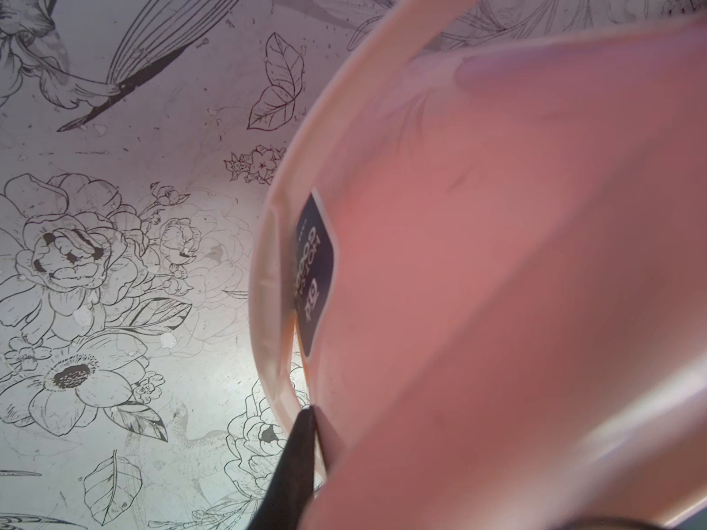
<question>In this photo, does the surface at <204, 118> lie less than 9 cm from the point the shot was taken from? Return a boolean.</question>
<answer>false</answer>
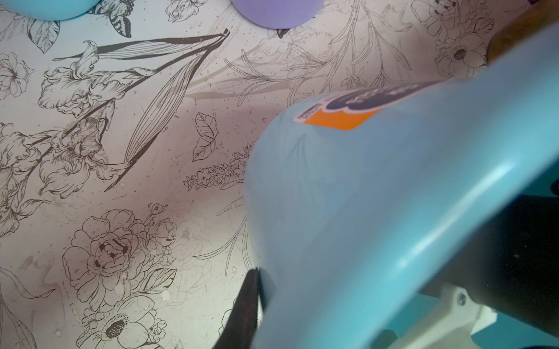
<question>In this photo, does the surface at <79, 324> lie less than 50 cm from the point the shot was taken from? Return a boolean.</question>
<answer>true</answer>
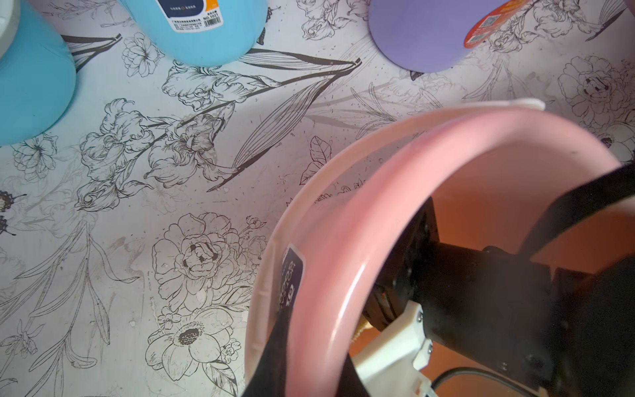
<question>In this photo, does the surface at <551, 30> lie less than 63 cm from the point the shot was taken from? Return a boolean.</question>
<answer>true</answer>
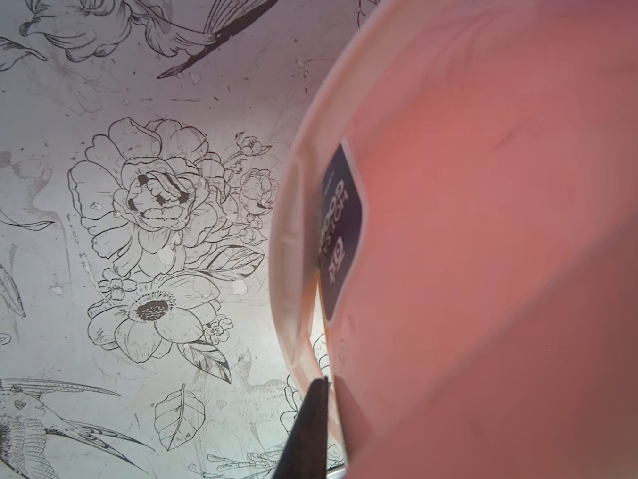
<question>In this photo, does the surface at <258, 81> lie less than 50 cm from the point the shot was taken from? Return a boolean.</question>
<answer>true</answer>
